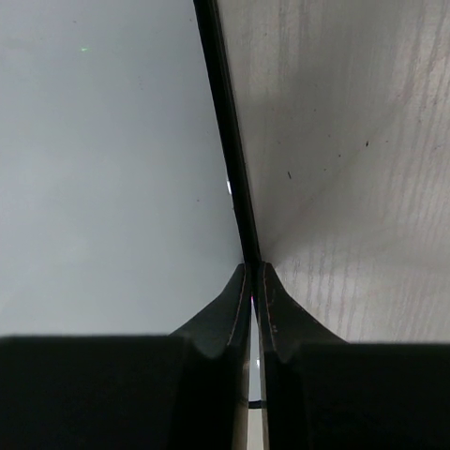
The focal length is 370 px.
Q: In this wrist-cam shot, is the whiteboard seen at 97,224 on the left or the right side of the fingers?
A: left
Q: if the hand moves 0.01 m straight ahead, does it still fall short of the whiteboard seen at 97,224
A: yes
